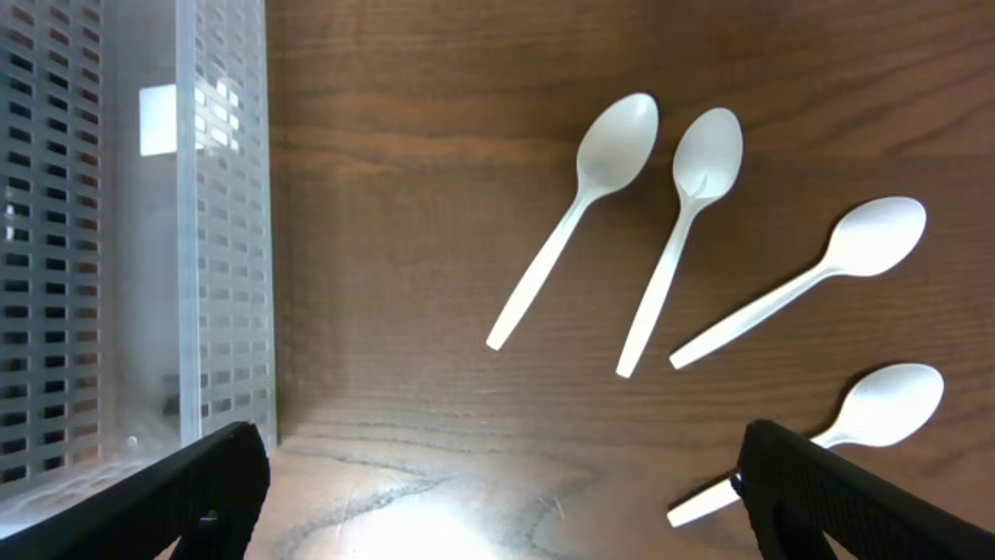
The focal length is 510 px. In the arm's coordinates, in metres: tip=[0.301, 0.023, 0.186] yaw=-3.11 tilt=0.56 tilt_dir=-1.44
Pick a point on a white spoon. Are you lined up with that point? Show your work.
White spoon: pixel (616, 145)
Spot straight below the gripper: (516, 383)
Offset right in the picture ≈ 0.057 m
Offset up in the picture ≈ 0.135 m
Picture right, in the arm's axes = (cos(yaw), sin(yaw)) = (cos(-3.11), sin(-3.11)) = (-1.000, -0.032)
Picture up, in the arm's axes = (-sin(yaw), cos(yaw)) = (0.032, -1.000)
Move = offset right * picture right + offset up * picture up = 0.057 * (-1.000, -0.032) + 0.135 * (0.032, -1.000) = (-0.053, -0.137) m
New position = tip + move = (0.301, 0.023) + (-0.053, -0.137) = (0.248, -0.114) m
Distance to move = sqrt((-0.053)^2 + (-0.137)^2) = 0.147 m
Lined up (within 0.02 m)? 0.147 >= 0.02, so no
